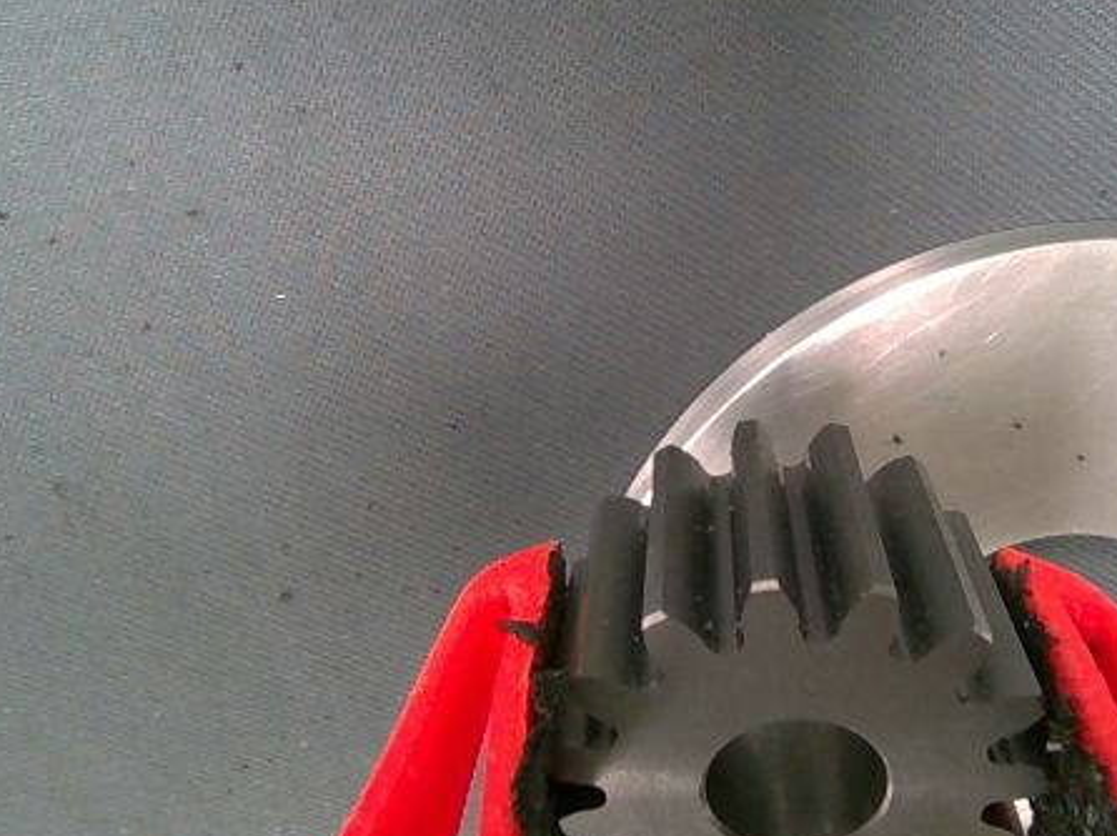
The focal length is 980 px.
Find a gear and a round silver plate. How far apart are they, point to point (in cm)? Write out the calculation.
Gear: at (805, 697), depth ≈ 7.5 cm
Round silver plate: at (1115, 381), depth ≈ 13.9 cm
Offset across the image ≈ 5.7 cm
Depth offset = 13.9 - 7.5 = 6.4 cm
Straight-line distance = √(offset across the image² + depth offset²) = √(5.7² + 6.4²) = 8.6 cm
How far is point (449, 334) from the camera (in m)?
0.130
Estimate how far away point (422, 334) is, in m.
0.130
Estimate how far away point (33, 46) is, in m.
0.111
